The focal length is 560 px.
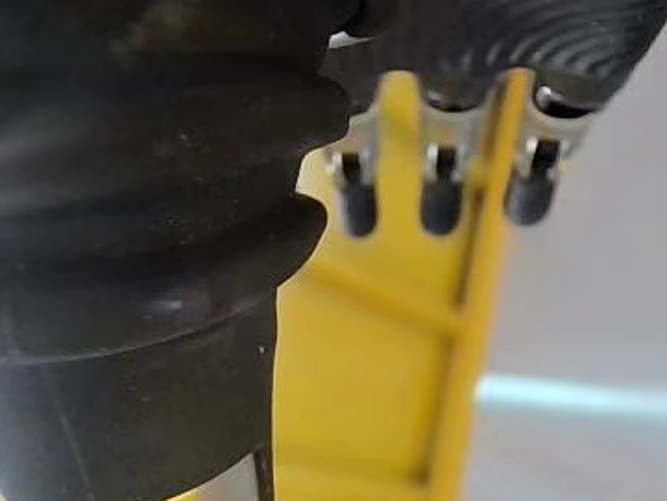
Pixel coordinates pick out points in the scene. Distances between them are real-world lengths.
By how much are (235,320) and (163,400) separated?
0.014 m

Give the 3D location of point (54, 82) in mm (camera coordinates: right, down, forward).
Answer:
(-23, -14, 50)

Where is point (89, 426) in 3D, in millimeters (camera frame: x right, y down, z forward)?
(-30, 21, 68)

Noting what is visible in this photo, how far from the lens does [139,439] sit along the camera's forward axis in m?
0.071

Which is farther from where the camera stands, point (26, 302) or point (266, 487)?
point (266, 487)

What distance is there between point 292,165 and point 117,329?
28 mm

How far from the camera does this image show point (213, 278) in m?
0.063

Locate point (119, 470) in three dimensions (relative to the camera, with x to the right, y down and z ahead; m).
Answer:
(-0.028, 0.029, 0.072)

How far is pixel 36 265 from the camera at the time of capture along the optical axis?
0.059 m

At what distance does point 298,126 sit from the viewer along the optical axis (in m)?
0.064

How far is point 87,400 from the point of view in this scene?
6.7 centimetres

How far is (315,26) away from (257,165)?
1.6cm

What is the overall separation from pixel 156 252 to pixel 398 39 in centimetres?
5.8

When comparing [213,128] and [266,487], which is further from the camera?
[266,487]

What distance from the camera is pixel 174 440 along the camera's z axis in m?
0.073

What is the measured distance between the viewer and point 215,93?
0.057m

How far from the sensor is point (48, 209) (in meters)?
0.054

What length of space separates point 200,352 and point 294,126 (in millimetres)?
29

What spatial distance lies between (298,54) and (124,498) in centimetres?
6.0

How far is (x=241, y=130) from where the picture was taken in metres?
0.059
